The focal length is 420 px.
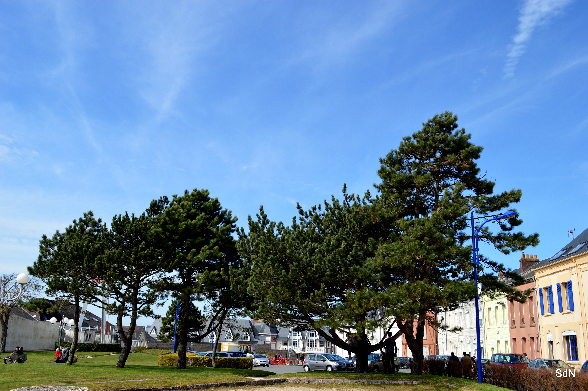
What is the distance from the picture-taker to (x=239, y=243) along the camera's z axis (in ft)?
74.5

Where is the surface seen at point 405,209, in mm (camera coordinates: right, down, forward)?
(5544, 709, 20797)

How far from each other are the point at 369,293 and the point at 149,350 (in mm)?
53806

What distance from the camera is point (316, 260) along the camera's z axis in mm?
19344

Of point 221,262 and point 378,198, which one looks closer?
point 378,198

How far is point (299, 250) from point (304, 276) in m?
1.31

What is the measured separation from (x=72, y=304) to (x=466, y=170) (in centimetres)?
2565

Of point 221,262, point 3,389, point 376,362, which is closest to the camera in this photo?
point 3,389

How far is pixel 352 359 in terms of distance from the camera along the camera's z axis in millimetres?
35281

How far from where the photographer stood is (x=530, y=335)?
106 feet

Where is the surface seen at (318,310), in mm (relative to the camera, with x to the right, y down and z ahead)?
(1158, 5376, 19641)

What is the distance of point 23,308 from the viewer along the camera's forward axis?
47375mm

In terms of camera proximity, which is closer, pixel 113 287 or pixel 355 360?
pixel 113 287

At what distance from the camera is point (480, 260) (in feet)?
64.1

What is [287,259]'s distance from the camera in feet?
67.3

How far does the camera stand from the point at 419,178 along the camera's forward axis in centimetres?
1902

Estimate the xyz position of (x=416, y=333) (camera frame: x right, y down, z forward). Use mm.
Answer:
(6124, 6906, 20922)

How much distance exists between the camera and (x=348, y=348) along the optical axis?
23250 mm

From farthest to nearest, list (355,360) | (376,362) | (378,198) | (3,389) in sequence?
1. (355,360)
2. (376,362)
3. (378,198)
4. (3,389)

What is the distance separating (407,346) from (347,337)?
45647 millimetres

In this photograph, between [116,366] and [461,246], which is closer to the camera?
[461,246]

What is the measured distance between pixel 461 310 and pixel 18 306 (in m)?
51.7

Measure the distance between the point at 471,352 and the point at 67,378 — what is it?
41282mm
